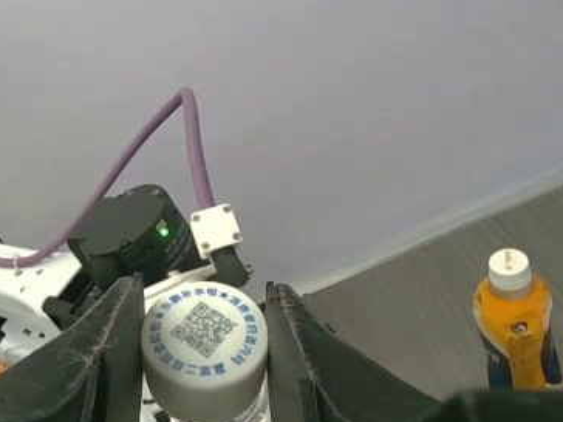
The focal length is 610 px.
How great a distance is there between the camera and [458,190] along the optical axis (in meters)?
0.900

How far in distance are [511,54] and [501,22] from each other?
0.158ft

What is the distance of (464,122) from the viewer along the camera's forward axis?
83.4cm

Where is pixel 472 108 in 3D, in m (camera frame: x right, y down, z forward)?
(0.248, -0.134, 0.824)

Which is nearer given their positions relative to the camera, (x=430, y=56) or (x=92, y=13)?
(x=92, y=13)

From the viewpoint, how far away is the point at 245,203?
32.64 inches

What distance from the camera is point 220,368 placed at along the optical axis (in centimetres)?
11.6

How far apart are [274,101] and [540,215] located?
1.230 ft

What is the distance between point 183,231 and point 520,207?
0.631 metres

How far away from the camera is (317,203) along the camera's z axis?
0.857 m

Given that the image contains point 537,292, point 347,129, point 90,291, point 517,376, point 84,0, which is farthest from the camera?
point 347,129

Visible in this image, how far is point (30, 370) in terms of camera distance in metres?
0.078

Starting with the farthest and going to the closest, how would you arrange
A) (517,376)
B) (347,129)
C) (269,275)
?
(269,275)
(347,129)
(517,376)

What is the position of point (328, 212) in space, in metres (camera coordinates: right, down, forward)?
(0.064, 0.002, 0.870)

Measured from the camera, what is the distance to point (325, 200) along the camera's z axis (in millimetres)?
856

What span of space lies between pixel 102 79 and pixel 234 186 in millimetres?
223

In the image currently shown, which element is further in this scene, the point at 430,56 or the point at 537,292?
the point at 430,56

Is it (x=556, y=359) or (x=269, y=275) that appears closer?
(x=556, y=359)

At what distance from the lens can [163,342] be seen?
9.8 cm

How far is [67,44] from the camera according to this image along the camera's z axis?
25.67 inches

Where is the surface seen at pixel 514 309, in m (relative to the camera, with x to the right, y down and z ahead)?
(0.184, 0.079, 0.501)

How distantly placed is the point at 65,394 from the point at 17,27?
25.66 inches

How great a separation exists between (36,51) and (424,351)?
1.827 feet
